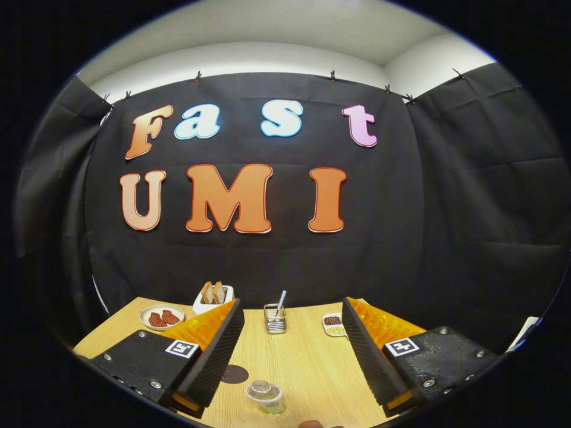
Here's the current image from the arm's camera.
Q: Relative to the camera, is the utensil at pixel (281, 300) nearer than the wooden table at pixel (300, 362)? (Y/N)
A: N
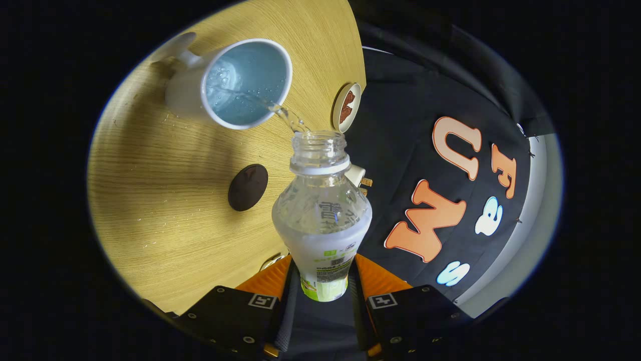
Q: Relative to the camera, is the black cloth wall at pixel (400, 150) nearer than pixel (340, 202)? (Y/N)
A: N
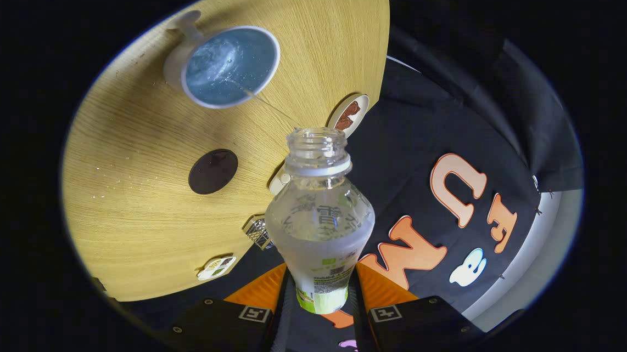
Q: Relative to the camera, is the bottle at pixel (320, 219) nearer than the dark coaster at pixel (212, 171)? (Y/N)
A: Y
